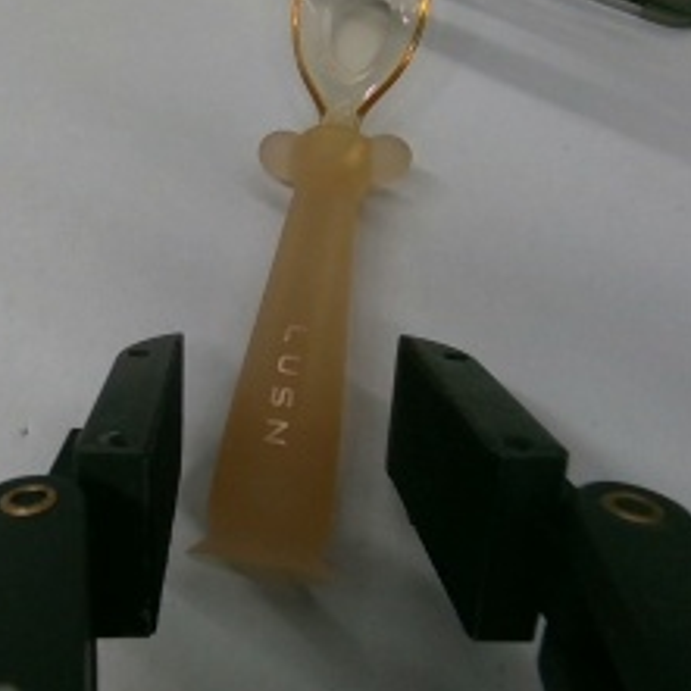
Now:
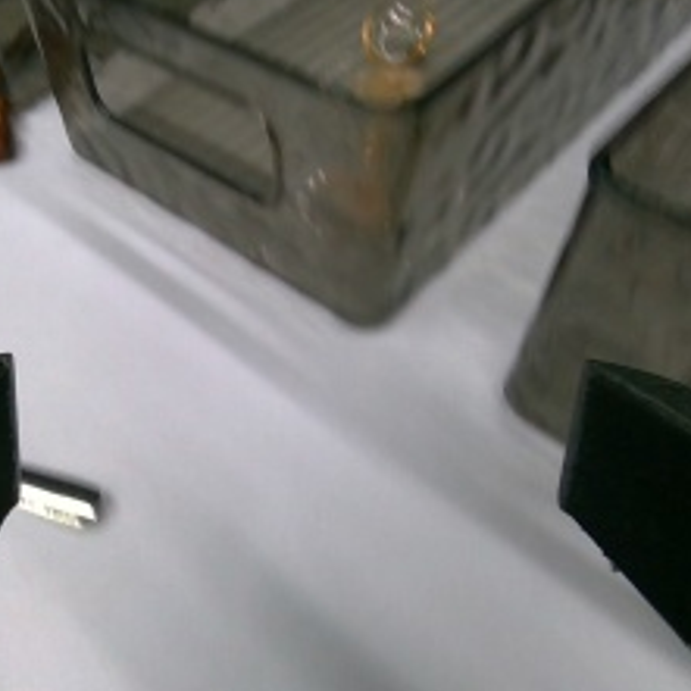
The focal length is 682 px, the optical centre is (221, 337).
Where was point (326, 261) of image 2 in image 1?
out of view
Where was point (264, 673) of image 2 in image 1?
out of view
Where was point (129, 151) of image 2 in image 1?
out of view
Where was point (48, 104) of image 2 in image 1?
out of view
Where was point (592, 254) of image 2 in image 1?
out of view
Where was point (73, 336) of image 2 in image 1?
out of view
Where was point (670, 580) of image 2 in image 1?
on the gripper
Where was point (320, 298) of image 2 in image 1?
out of view
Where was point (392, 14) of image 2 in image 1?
out of view
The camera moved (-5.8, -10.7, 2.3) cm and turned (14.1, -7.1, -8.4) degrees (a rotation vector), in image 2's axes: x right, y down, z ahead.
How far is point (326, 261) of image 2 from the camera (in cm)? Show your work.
In image 1: out of view, so can't triangulate
Depth by eye: about 19.0 cm
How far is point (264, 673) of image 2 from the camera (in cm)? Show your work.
In image 1: out of view, so can't triangulate
Depth by eye: about 14.9 cm
